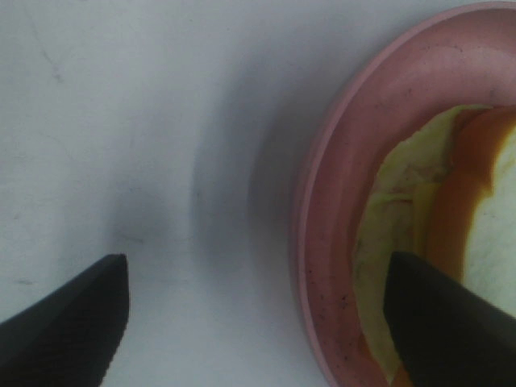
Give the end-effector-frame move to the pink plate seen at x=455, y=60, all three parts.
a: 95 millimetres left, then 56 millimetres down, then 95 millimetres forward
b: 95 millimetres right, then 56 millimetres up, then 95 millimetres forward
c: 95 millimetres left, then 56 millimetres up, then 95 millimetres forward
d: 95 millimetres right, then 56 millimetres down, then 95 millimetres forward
b: 95 millimetres right, then 56 millimetres up, then 95 millimetres forward
